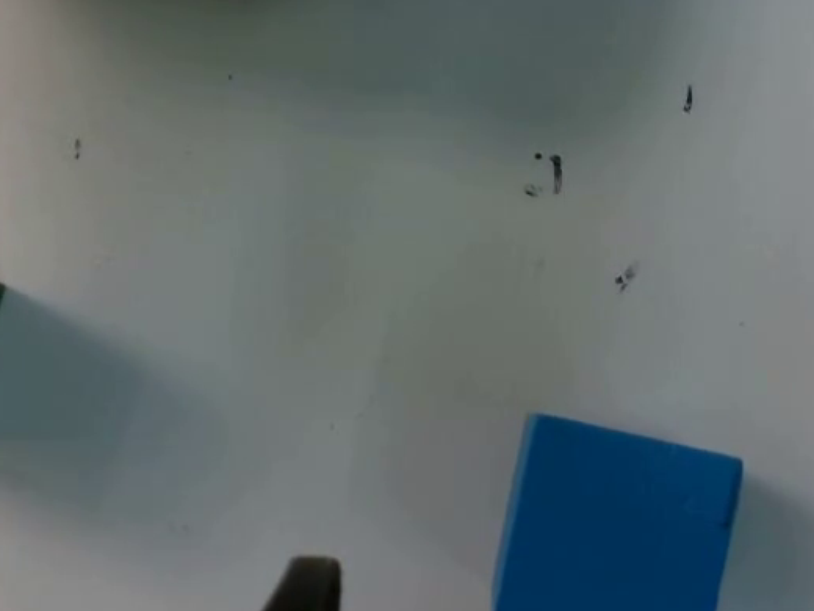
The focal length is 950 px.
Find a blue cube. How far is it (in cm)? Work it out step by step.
Location: (617, 539)
Edges: (505, 517), (724, 566)
Span in the image = √((724 - 505)² + (566 - 517)²) = 224 px
Physical span ≈ 5.1 cm
Depth = focal length · physical span / span in the image = 950 · 5.1 / 224 = 21.6 cm
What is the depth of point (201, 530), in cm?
28.7
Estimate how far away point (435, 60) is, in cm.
28.9
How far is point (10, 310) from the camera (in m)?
0.30
